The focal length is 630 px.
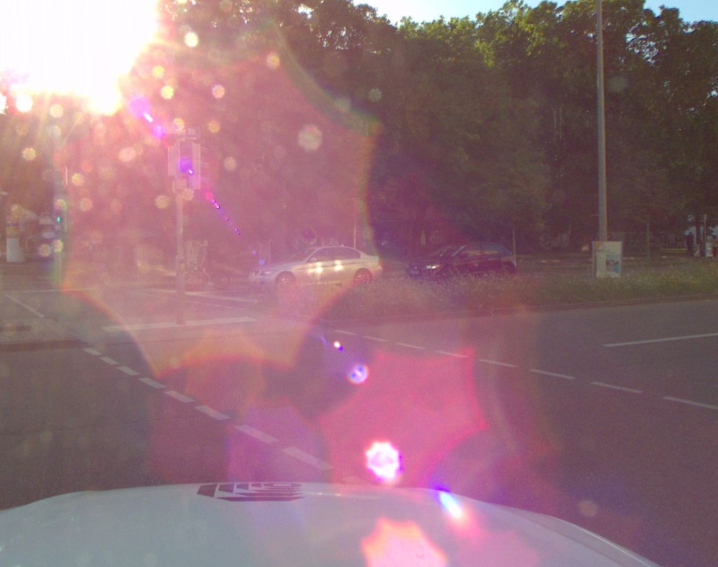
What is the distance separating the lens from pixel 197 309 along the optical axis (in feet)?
44.1

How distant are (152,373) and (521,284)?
8.55 meters

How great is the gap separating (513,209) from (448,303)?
81.5 ft

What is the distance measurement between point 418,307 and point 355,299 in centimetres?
117

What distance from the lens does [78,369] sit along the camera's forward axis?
7.03m

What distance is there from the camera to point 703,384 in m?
7.38

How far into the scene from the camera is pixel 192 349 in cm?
839

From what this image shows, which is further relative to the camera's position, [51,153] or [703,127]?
[703,127]

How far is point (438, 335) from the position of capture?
397 inches

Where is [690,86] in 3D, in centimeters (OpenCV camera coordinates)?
(2085, -1275, 4532)

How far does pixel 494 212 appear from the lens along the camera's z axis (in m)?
36.0

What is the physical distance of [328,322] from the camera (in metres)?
10.7

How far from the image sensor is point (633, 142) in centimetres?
4856

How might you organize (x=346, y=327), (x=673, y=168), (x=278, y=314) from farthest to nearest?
1. (x=673, y=168)
2. (x=278, y=314)
3. (x=346, y=327)

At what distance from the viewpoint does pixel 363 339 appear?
9.60 m

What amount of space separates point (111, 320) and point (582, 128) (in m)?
37.5

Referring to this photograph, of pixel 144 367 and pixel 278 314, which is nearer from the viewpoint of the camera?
pixel 144 367

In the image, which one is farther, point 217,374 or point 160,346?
point 160,346

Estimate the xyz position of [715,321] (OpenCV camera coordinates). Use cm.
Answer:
(580, 58, 1210)

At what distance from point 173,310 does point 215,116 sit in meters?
16.8

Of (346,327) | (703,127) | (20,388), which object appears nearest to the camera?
(20,388)

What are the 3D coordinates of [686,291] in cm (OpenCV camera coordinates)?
(703, 12, 1580)

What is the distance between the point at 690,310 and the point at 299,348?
27.7ft
